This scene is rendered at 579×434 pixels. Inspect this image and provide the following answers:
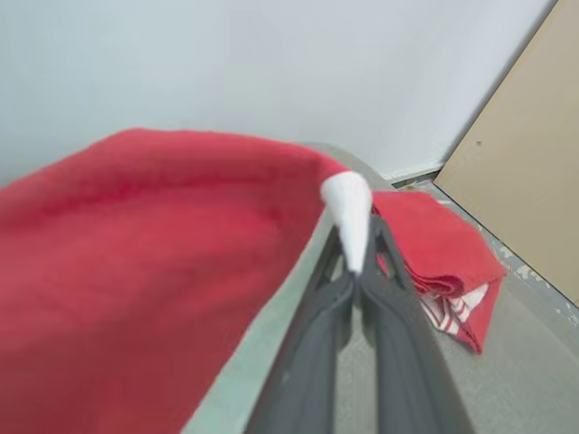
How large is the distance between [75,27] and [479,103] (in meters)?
1.131

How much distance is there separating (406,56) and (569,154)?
609 millimetres

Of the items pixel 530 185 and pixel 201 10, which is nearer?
pixel 201 10

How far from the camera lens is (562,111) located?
38.88 inches

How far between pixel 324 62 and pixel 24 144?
1.378 ft

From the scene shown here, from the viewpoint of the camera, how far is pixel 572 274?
1.057 m

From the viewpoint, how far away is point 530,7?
3.171 feet

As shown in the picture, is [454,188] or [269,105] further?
[454,188]

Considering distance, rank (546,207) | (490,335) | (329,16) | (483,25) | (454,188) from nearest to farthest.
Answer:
(490,335), (329,16), (483,25), (546,207), (454,188)

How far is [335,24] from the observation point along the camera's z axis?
0.599 meters

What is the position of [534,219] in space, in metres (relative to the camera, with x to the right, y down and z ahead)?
(0.744, 0.008, 1.107)

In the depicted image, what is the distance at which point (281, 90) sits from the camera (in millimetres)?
622

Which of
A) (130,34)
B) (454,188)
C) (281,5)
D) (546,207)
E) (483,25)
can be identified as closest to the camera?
(130,34)

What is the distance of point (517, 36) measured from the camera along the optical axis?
1024mm

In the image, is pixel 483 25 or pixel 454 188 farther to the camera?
pixel 454 188

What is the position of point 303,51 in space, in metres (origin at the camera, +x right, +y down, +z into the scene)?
(0.022, -0.248, 0.596)

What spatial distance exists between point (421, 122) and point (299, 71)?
1.640 feet

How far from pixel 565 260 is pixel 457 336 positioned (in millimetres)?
987

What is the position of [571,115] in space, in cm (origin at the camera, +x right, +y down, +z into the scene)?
(77.0, -28.2, 97.4)

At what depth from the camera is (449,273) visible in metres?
0.350

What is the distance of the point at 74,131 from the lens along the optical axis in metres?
0.466

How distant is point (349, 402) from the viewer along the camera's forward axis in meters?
0.264

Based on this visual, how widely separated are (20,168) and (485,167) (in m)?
1.168
